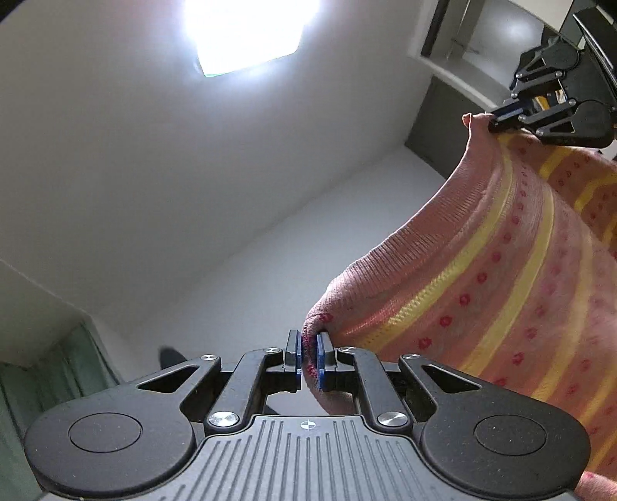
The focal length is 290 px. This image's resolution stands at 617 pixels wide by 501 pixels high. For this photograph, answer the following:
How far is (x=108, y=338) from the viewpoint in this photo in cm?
130.3

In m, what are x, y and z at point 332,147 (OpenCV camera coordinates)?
(0.150, -0.800, 1.827)

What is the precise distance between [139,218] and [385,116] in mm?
1833

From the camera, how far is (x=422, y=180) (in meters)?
2.507

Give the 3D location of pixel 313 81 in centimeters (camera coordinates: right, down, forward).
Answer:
(1.6, -93.9, 125.6)

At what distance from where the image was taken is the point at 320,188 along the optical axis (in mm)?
2102

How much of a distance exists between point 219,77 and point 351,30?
0.772m

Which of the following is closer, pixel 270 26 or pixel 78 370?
pixel 270 26

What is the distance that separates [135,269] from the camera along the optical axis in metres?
1.299

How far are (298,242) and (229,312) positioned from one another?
0.691 metres

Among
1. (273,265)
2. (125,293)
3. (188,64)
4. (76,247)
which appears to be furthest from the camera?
(273,265)

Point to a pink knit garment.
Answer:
(502, 269)

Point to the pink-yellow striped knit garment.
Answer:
(502,288)

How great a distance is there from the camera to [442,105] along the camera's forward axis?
6.878 feet

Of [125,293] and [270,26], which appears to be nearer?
[270,26]

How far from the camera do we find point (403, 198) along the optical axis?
237.5 centimetres

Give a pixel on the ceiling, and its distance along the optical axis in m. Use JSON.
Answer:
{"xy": [154, 153], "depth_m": 0.951}

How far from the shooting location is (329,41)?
110.0 cm

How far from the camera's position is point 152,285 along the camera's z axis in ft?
4.849

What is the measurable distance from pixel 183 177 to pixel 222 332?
0.972 metres
